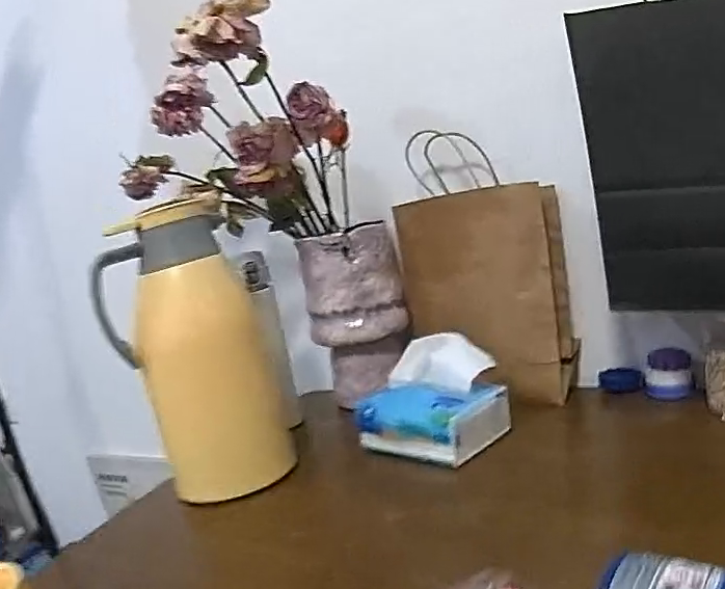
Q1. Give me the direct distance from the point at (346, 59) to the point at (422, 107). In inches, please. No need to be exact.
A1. 5

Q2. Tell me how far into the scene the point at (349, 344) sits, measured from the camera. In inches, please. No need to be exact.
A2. 32

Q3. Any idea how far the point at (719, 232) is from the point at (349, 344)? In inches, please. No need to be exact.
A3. 18

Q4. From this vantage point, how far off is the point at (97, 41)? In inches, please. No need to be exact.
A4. 43

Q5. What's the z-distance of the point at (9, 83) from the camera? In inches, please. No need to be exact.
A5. 51

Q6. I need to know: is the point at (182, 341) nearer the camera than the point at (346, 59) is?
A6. yes

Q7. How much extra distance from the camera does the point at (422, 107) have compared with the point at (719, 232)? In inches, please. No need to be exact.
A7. 11

